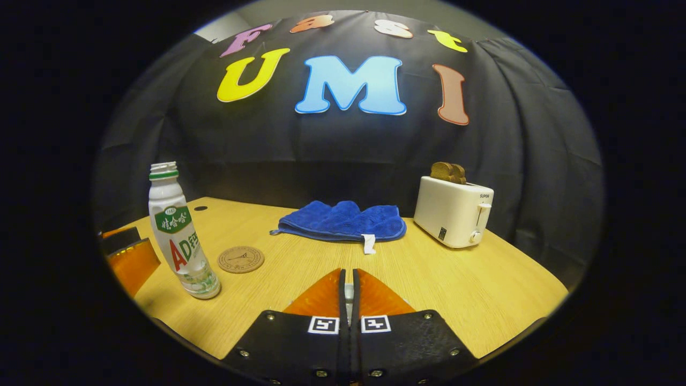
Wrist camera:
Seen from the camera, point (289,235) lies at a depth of 14.9 inches.
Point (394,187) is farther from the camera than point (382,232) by 6.9 inches.
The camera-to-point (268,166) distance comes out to 21.8 inches.
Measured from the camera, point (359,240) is 14.0 inches away.
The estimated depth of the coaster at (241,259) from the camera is 9.7 inches.
